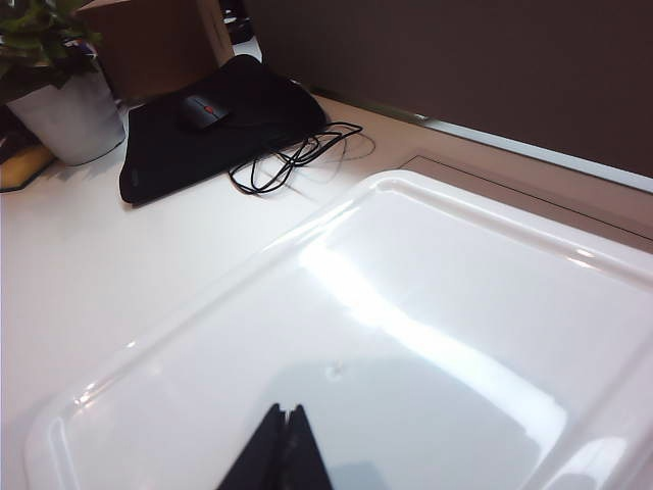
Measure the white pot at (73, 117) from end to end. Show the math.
Actual size ≈ 12.7 cm
Edge pixels: (38, 136), (113, 103)
Size in pixels = √((113 − 38)² + (136 − 103)²) = 82 px
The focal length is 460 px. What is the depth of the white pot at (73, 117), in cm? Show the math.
Distance = focal length × actual size / size in pixels = 460 × 12.7 / 82 = 71.2 cm
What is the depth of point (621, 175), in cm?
39.0
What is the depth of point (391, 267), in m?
0.370
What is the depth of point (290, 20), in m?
0.643
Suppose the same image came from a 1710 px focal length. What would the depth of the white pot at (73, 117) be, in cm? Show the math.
Distance = focal length × actual size / size in pixels = 1710 × 12.7 / 82 = 264.8 cm
